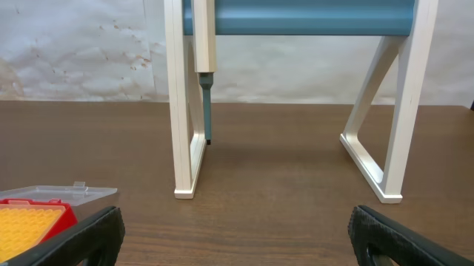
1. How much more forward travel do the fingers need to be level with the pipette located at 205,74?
0.195 m
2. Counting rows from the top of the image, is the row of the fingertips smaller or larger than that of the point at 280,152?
larger
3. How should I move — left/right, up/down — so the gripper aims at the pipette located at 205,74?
left: 0.038 m; up: 0.005 m
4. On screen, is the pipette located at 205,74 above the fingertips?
yes
